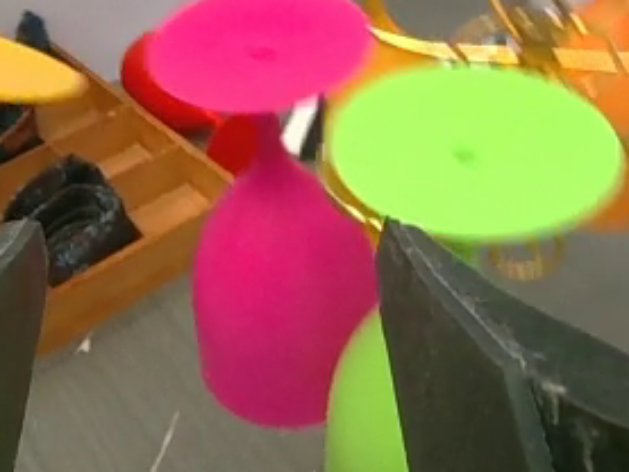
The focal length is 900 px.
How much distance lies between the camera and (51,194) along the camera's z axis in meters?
0.68

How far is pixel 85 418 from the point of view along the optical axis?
0.61 meters

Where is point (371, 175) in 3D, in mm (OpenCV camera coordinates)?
(14, -16, 233)

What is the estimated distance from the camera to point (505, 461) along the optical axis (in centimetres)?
8.9

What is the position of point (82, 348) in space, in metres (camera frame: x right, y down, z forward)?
(-0.170, 0.082, 0.652)

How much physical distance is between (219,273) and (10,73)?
15.9 centimetres

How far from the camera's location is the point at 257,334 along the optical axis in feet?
1.14

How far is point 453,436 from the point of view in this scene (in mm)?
107

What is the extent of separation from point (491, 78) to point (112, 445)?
1.376 feet

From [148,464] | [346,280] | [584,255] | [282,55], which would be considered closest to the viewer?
[282,55]

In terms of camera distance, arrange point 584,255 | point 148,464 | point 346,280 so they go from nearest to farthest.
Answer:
point 346,280 → point 148,464 → point 584,255

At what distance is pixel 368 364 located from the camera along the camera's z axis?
0.29 m

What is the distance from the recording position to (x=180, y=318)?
2.196 feet

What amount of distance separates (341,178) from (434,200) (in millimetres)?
24

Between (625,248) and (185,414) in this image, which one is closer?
(185,414)

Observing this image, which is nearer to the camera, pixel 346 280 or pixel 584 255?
pixel 346 280

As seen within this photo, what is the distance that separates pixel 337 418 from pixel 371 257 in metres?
0.07

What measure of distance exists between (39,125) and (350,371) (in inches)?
23.29

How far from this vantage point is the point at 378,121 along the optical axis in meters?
0.25

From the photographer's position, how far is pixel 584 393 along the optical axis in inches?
3.17

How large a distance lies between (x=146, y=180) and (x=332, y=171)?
20.92 inches

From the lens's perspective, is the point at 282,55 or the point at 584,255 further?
the point at 584,255

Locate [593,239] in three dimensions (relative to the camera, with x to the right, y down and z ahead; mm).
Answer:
(210, 1, 703)
